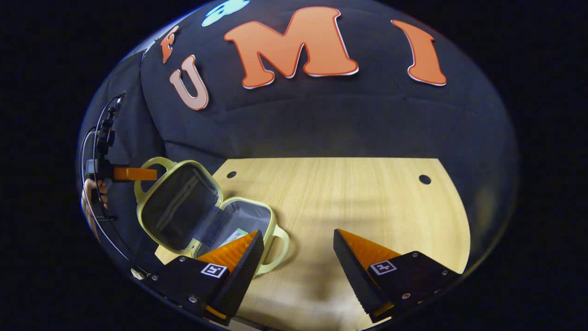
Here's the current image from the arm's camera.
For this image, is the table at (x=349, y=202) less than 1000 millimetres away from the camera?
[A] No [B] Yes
B
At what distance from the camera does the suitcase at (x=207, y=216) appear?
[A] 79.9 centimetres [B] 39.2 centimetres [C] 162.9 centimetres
B
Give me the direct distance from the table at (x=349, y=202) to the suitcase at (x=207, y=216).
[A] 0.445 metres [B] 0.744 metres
A
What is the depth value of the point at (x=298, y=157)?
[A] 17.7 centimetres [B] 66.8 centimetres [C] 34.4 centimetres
B
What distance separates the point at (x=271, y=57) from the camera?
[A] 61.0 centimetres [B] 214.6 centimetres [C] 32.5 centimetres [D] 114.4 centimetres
C
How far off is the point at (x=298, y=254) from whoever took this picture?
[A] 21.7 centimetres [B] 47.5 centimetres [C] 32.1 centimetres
C
